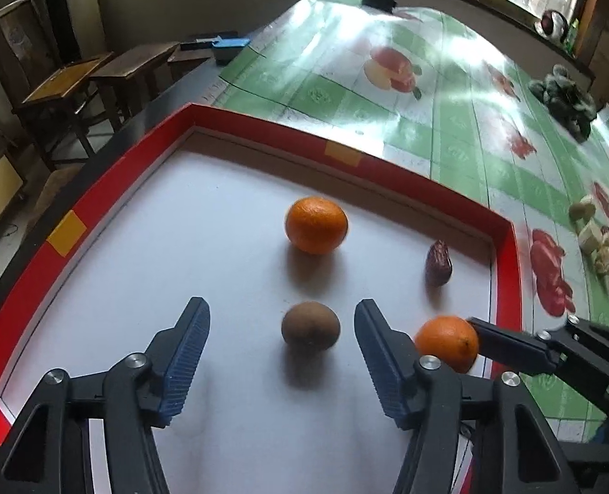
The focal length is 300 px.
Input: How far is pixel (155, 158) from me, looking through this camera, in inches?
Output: 7.4 in.
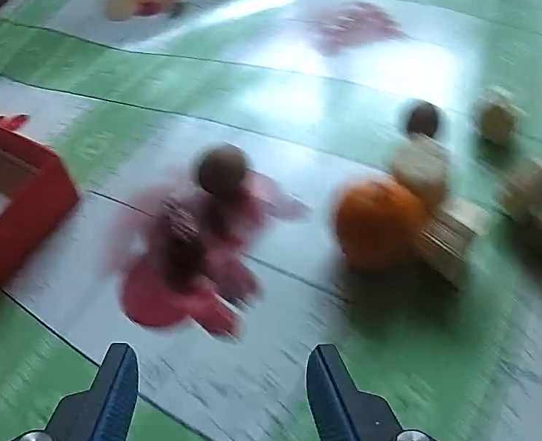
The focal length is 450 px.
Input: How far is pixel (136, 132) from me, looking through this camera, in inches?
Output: 9.7 in.
